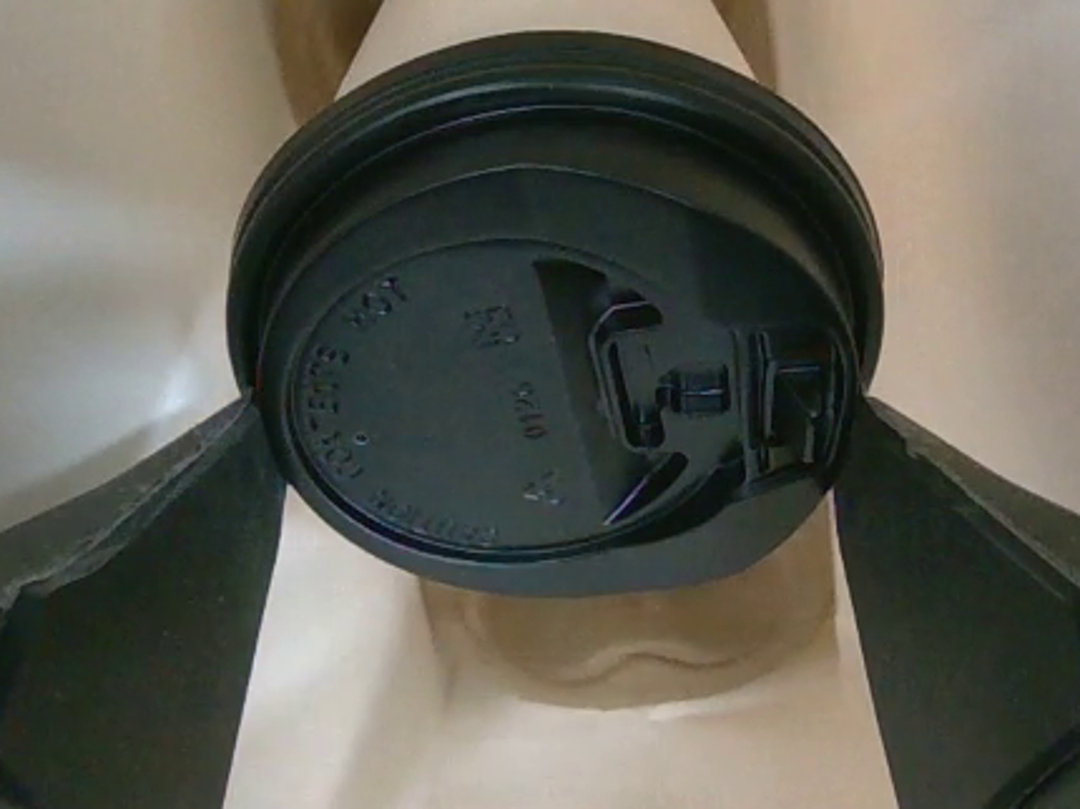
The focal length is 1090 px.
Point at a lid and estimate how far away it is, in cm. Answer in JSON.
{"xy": [556, 295], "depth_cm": 12.7}
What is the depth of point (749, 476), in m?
0.14
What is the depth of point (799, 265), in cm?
12.6
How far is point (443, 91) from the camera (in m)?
0.12
